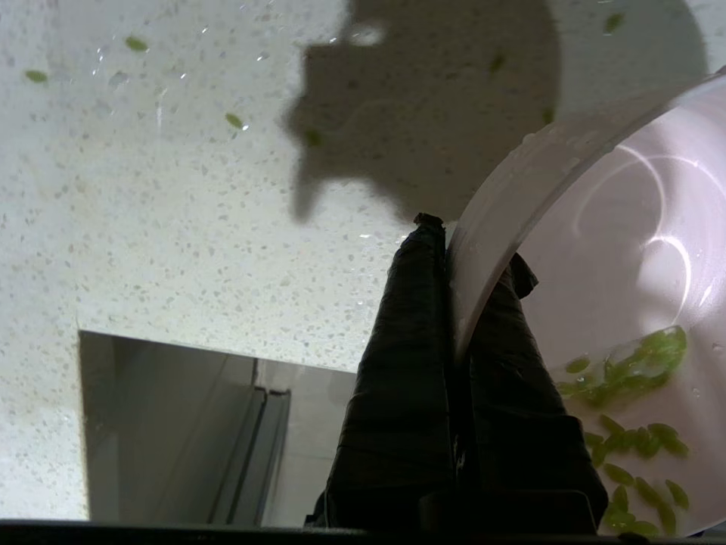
Question: Compute the depth of the spot at column 48, row 101 in camera coordinates. Give it in cm. Spell it out.
Answer: twenty-three centimetres

Question: Assess if the spot at column 33, row 397 is at a larger distance from the camera than the spot at column 648, row 62. Return a boolean.
Answer: true

Question: Need depth of the spot at column 429, row 66 from the camera. Give it in cm. Spell it out.
Answer: twenty-two centimetres

Question: Camera-to-spot at column 367, row 182 range in cm? Spell it out.
Answer: twenty-four centimetres

